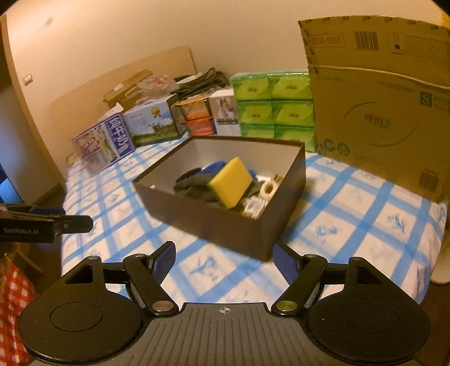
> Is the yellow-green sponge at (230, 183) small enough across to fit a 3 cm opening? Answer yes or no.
no
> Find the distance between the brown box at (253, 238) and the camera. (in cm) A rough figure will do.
32 cm
